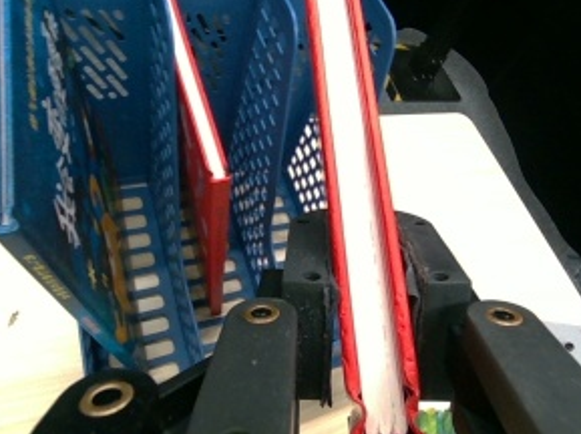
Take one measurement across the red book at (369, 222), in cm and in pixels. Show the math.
Actual size ≈ 1.4 cm
Opposite edges: (329, 226), (395, 220)
Size in the image = √((395 - 329)² + (226 - 220)²) = 66 px
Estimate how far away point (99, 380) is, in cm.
6.2
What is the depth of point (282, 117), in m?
0.337
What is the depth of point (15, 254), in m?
0.159
